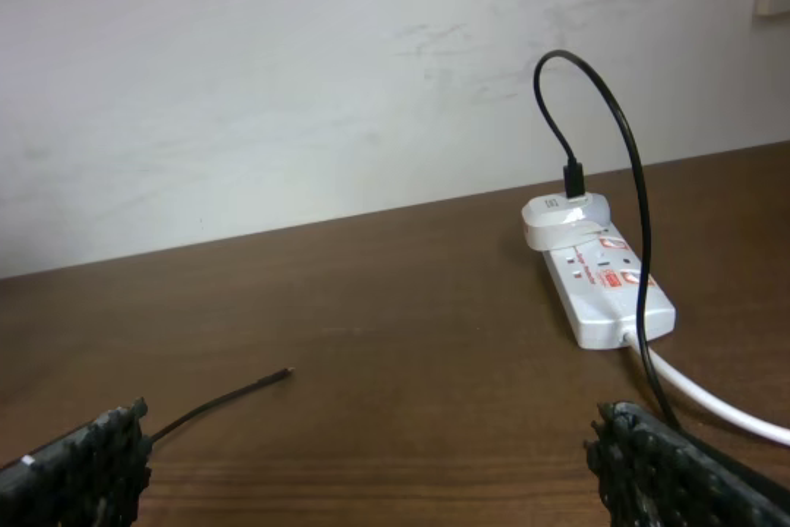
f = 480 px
grip width for the white adapter at pixel (563, 221) - 0.043 metres
lens-to-white adapter at pixel (563, 221) distance - 0.394 metres
the white adapter at pixel (563, 221) maximum length - 0.071 metres
